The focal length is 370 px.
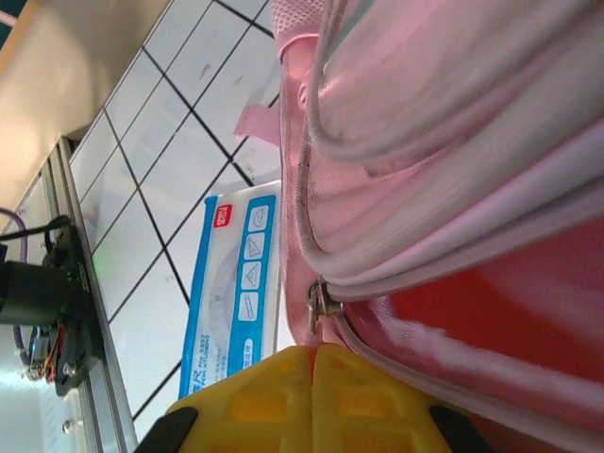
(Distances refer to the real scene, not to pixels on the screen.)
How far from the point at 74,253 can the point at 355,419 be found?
446mm

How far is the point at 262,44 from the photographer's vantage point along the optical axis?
12.81 inches

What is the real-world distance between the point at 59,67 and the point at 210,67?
0.318 m

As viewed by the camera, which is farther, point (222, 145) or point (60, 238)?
point (60, 238)

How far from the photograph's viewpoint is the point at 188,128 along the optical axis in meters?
0.363

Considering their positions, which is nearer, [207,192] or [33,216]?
[207,192]

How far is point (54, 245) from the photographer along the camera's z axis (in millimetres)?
448

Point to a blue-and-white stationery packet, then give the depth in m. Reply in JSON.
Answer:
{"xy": [231, 283], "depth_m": 0.260}

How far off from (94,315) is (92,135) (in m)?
0.277

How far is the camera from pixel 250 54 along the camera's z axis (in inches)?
13.14

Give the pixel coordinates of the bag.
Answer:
(453, 113)

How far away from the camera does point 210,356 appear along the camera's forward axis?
253mm

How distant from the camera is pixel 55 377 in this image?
364 millimetres

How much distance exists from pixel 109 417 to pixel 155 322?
0.091 metres

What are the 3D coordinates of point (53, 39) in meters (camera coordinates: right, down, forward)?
(-0.345, -0.265, 0.512)

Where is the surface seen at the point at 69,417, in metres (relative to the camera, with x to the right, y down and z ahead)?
(-0.219, 0.176, 0.348)

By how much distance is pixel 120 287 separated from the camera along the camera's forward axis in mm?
358

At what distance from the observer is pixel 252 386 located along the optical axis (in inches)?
2.80
